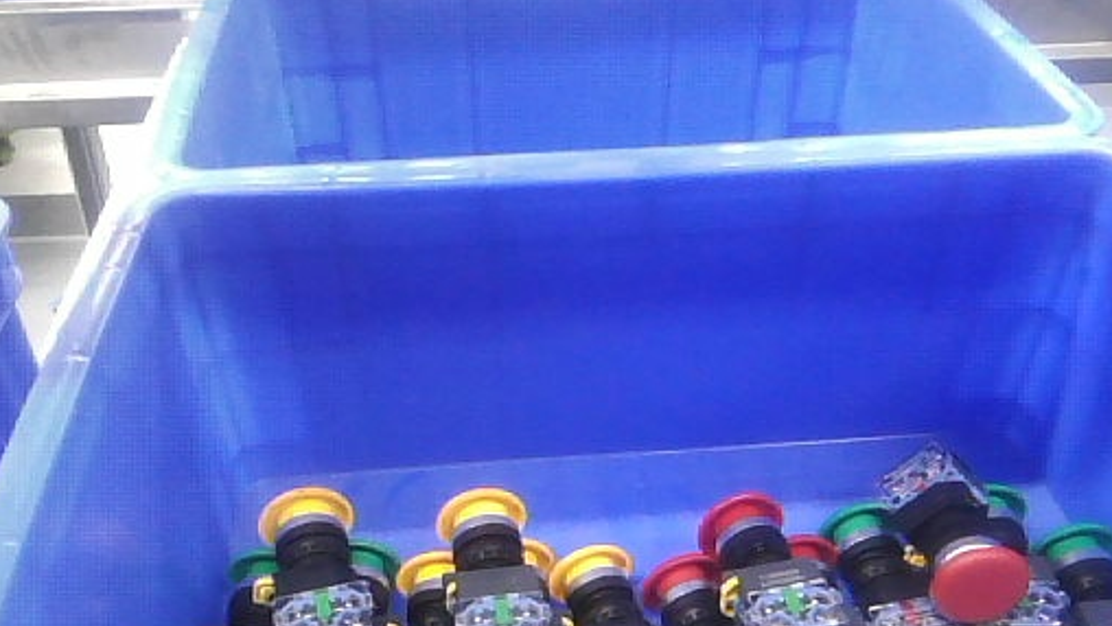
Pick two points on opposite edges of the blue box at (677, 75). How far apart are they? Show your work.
Real size ≈ 42.9 cm
Endpoints: (176, 75), (1060, 75)
Size in pixels = 1060 - 176 = 884 px
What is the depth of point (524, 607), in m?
0.41
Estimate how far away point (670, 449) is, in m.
0.55
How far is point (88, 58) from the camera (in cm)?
102.0
